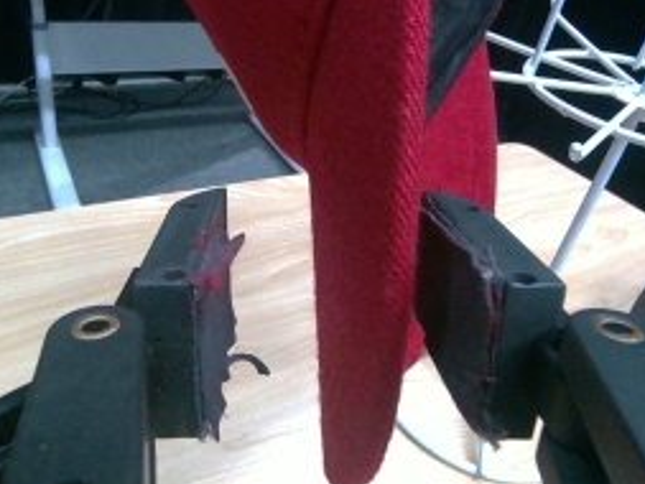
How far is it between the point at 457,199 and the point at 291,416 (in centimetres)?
25.0

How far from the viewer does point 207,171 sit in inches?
66.67

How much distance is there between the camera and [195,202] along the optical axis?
9.8 centimetres

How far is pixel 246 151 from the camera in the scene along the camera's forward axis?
6.080 ft

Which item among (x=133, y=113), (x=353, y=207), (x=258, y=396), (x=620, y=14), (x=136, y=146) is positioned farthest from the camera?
(x=133, y=113)

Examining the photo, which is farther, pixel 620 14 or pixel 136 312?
pixel 620 14

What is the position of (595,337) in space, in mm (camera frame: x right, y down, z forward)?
(33, 11, 70)

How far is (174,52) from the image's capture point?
1659 millimetres

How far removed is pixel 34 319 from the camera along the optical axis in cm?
33.8

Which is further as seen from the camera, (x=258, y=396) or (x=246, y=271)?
(x=246, y=271)

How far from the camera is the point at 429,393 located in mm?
358

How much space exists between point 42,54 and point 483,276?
1628 mm

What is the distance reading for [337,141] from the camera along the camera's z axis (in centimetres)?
7.8

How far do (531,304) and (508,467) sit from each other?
0.285m

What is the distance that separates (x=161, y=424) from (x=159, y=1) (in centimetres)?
190.1

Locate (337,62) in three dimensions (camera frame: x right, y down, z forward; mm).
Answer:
(2, -28, 84)

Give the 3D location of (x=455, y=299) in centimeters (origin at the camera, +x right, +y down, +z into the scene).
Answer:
(2.0, 0.9, 8.8)

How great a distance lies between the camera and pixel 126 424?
5.5 centimetres

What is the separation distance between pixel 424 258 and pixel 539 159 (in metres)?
0.656

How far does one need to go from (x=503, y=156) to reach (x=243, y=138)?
1358 millimetres

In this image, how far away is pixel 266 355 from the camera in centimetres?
35.6

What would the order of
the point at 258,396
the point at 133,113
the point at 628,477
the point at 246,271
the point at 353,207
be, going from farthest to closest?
the point at 133,113, the point at 246,271, the point at 258,396, the point at 353,207, the point at 628,477

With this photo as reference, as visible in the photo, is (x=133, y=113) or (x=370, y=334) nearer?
(x=370, y=334)
